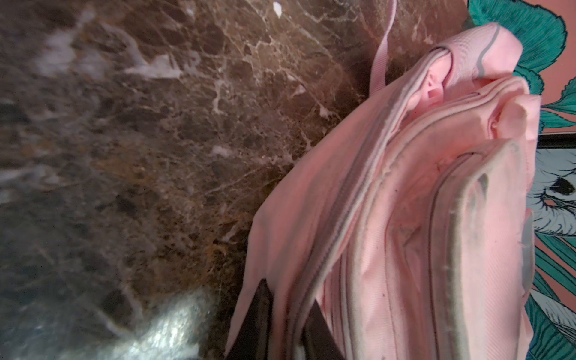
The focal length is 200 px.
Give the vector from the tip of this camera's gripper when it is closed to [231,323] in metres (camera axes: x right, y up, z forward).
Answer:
(-0.027, -0.025, 0.016)

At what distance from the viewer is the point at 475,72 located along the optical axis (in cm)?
15.0

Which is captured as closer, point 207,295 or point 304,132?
point 207,295

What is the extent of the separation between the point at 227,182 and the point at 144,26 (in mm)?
70

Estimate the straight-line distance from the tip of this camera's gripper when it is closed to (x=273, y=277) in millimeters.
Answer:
17

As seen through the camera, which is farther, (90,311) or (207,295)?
(207,295)

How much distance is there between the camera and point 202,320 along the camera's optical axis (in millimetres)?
102

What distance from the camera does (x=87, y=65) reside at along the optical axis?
74mm

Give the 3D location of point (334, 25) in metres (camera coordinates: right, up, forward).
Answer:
(0.035, 0.093, 0.136)

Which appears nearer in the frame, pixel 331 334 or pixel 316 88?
pixel 331 334

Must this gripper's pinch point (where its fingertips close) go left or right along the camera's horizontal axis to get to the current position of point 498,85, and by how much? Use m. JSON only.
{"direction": "right", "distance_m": 0.162}

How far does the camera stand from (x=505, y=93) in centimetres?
15.0

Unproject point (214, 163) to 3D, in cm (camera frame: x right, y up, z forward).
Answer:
(-3.4, 0.5, 10.0)

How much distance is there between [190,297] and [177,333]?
1.6 cm

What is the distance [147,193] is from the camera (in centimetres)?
8.6

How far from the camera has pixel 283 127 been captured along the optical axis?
120 mm

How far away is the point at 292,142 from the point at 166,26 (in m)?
0.08

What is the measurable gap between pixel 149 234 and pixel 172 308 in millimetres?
35

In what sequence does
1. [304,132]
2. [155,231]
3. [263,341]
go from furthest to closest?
[304,132]
[155,231]
[263,341]

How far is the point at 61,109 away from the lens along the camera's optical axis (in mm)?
71

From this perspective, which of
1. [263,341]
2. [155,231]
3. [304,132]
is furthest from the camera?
[304,132]

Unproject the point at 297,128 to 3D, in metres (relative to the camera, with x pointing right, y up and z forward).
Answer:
(0.010, 0.026, 0.126)

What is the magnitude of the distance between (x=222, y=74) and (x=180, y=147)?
0.129 feet

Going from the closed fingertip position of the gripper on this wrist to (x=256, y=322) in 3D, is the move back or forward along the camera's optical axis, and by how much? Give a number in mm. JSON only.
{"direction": "back", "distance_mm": 27}

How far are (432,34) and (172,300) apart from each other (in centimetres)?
31.1

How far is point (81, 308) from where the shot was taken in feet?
0.25

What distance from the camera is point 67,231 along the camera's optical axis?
7.4cm
